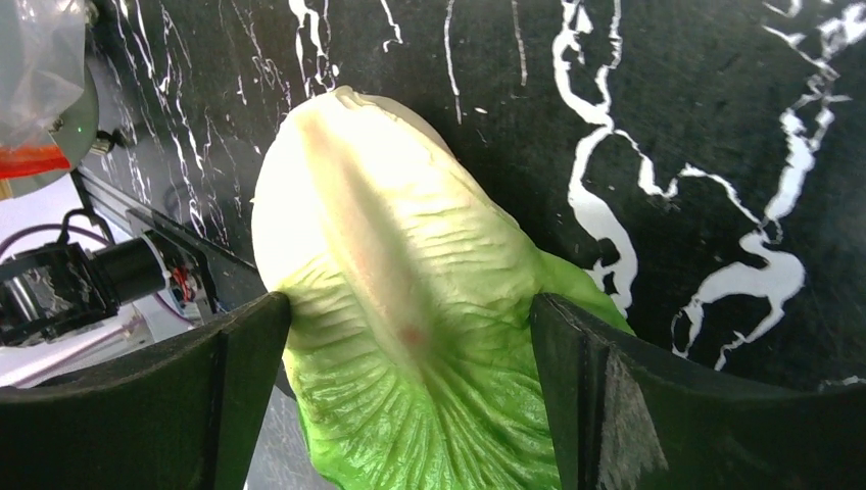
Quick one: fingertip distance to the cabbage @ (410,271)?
16 mm.

